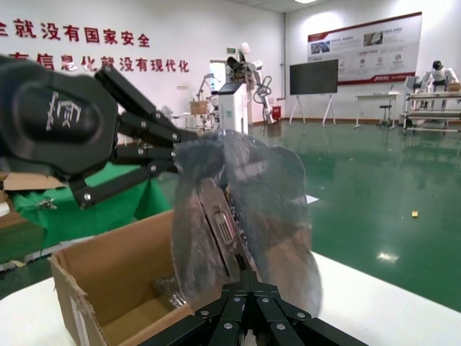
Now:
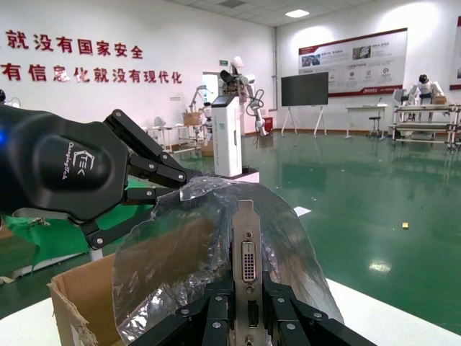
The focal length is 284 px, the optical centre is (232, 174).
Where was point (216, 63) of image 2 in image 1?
[223, 51]
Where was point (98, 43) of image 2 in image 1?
[105, 31]
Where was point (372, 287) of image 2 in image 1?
[380, 275]
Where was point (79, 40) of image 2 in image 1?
[86, 29]
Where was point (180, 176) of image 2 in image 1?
[174, 136]
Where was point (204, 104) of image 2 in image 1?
[212, 92]
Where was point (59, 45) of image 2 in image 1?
[66, 33]
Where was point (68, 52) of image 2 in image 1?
[75, 41]
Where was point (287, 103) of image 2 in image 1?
[296, 91]
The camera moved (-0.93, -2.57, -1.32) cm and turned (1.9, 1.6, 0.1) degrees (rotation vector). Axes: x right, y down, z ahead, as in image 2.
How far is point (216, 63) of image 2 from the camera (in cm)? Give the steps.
Match in image 1: (223, 51)
Lens distortion: small
Without the rotation = (223, 51) rotated by (-1.9, -1.6, -0.1) degrees = (215, 62)
Parallax in x = 215 - 216 = -1 px, too small to triangulate
Depth by eye ≈ 638.4 cm
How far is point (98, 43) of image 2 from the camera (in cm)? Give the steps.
Match in image 1: (105, 31)
Lens distortion: small
Without the rotation = (105, 31) rotated by (-1.9, -1.6, -0.1) degrees = (97, 41)
Parallax in y = 41 - 43 = -2 px, too small to triangulate
Depth by eye ≈ 497.4 cm
